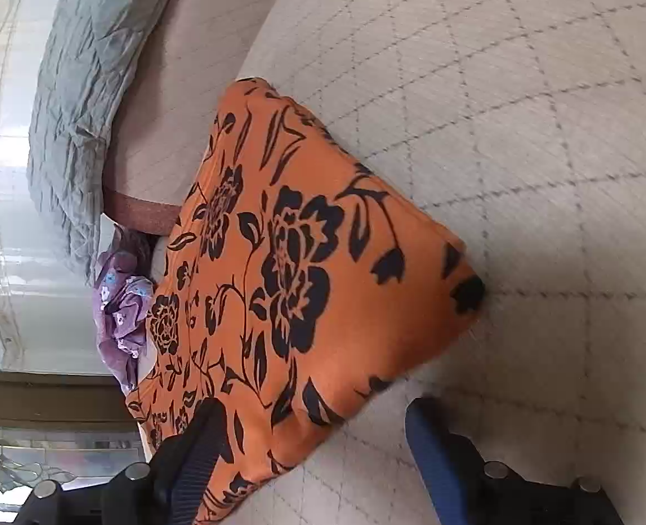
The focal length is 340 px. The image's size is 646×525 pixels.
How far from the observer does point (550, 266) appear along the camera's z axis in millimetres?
86

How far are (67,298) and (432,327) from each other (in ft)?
4.052

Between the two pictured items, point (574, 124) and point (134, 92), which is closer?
point (574, 124)

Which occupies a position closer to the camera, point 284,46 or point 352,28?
point 352,28

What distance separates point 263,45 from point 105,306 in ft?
1.721

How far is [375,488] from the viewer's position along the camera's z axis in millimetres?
121

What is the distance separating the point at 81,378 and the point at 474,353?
4.510ft

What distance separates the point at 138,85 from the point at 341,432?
0.507m

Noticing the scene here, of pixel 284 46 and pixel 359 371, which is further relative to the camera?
pixel 284 46

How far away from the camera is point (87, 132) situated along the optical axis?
38.5 centimetres

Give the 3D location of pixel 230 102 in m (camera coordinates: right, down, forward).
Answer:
(-0.074, -0.133, 0.251)

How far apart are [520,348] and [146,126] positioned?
0.539 m

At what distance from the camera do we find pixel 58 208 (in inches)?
17.72

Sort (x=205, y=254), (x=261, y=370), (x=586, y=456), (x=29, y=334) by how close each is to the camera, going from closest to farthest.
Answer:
(x=586, y=456)
(x=261, y=370)
(x=205, y=254)
(x=29, y=334)

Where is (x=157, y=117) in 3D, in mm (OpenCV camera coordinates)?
(-246, -228, 439)

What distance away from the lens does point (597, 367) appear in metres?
0.068

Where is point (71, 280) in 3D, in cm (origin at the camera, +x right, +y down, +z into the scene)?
(-82.5, 3.1, 89.4)

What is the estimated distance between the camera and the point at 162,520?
0.054 metres

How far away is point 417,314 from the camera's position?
10.4cm

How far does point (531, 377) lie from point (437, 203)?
0.073 metres

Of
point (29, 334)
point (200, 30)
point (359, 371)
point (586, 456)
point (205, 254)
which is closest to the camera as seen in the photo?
point (586, 456)

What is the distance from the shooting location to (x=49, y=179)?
0.426 meters

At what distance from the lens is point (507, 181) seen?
102mm
